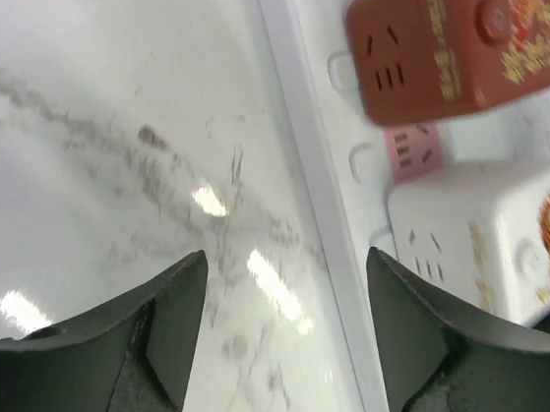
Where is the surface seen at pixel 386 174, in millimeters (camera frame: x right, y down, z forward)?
(58, -16, 198)

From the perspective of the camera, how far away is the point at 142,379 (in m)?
0.09

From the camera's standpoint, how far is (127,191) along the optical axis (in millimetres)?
165

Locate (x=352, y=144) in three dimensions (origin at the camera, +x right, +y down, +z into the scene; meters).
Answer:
(0.039, -0.031, 0.192)

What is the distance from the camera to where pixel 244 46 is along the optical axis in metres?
0.18

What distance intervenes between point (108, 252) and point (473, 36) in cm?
16.0

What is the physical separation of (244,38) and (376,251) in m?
0.12

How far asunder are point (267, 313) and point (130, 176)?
3.67 inches

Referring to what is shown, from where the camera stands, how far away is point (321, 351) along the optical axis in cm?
21.1

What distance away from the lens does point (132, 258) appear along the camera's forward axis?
0.17 metres

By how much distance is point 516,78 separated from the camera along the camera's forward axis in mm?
132

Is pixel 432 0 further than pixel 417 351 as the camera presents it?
Yes

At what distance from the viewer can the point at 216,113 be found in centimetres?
17.8

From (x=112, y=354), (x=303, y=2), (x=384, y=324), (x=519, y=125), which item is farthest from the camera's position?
(x=519, y=125)

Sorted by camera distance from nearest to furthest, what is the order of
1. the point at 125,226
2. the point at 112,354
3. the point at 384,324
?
the point at 112,354 → the point at 384,324 → the point at 125,226

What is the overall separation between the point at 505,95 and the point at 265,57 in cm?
10.6

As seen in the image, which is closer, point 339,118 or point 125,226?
point 125,226

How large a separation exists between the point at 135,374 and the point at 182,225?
9.8 cm

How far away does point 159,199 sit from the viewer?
0.17 meters

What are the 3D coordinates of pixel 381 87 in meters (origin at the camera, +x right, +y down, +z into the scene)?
(0.047, -0.052, 0.169)

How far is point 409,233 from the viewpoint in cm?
18.1

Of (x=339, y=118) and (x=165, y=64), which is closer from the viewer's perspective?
(x=165, y=64)

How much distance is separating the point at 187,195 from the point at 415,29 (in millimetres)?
115
